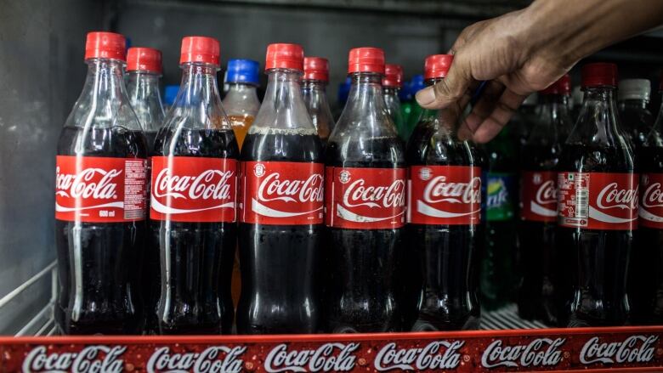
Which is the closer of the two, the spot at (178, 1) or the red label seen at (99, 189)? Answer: the red label seen at (99, 189)
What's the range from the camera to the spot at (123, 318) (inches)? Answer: 25.8 in
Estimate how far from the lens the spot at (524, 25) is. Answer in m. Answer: 0.638 m
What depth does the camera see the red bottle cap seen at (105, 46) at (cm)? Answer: 64.3 cm
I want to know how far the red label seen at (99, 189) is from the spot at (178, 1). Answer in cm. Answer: 30.2 cm
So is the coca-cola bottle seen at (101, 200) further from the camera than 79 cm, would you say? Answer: no
